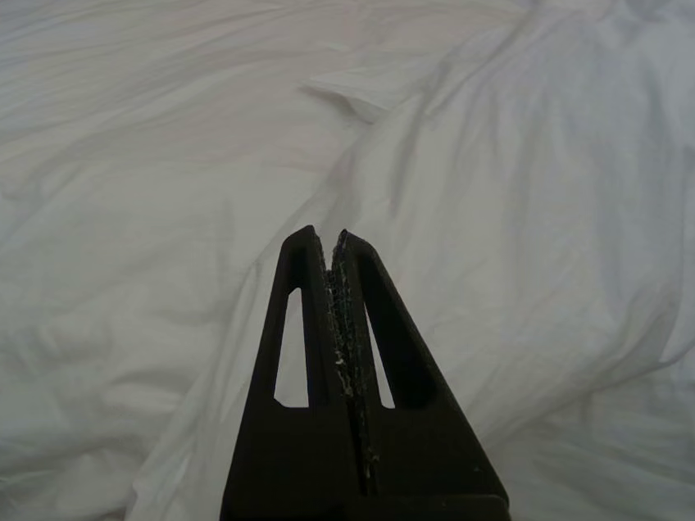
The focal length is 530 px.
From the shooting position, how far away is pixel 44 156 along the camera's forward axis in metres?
0.496

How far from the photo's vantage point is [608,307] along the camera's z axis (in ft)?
1.167

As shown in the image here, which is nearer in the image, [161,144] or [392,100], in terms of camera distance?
[161,144]

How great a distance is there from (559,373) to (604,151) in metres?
0.158

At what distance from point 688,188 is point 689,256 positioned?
1.83 inches

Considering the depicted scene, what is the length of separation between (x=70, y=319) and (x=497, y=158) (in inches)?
13.39

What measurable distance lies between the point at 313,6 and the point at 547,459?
2.924 feet

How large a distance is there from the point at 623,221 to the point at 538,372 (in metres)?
0.118

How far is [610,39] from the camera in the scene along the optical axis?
0.429 meters

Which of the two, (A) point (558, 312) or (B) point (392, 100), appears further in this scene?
(B) point (392, 100)

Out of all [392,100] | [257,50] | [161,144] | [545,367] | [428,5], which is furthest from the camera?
[428,5]

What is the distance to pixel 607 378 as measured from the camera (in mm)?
371

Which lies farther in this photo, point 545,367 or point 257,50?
point 257,50

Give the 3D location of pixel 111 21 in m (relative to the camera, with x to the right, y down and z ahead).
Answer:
(-0.408, -0.414, 0.880)

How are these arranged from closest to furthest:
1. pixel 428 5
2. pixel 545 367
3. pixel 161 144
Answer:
pixel 545 367
pixel 161 144
pixel 428 5

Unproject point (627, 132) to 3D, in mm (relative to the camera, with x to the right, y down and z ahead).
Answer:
(192, -89, 387)

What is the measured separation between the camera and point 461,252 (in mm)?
362

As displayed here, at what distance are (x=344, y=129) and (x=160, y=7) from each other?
0.644 metres

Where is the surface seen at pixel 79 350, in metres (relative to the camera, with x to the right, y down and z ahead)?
(-0.200, 0.067, 0.374)

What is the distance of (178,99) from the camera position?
61.1 centimetres

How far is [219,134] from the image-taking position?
52.8 centimetres

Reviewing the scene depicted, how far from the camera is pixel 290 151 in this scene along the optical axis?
1.654 feet

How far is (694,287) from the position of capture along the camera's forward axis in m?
0.371
